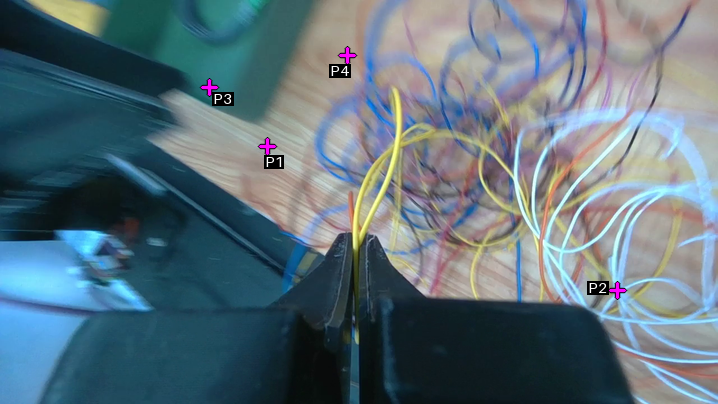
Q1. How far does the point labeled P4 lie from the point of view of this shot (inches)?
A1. 13.2 inches

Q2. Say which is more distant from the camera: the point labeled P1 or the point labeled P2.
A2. The point labeled P1

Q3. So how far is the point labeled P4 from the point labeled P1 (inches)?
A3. 4.6 inches

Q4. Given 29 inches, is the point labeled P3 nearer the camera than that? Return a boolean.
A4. True

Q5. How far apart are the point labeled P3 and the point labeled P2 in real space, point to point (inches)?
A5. 16.3 inches

